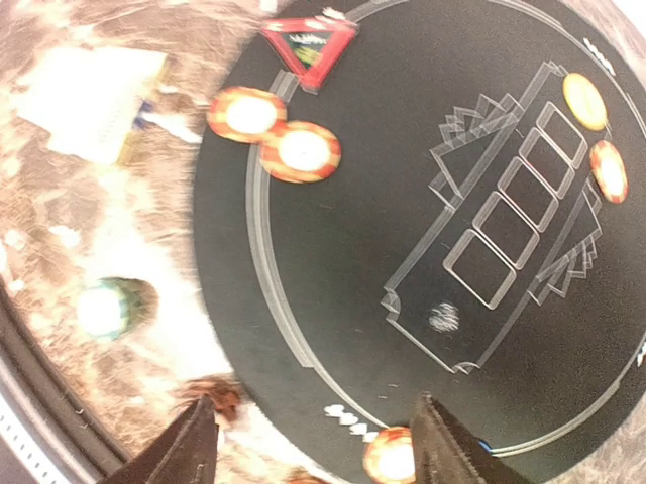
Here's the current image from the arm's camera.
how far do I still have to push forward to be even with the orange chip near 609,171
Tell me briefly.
About 0.160 m, forward only.
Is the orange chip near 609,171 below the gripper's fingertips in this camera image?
No.
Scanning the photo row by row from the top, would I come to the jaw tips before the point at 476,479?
Yes.
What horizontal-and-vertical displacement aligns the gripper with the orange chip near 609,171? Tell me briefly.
Jog 0.251 m to the right and 0.049 m up.
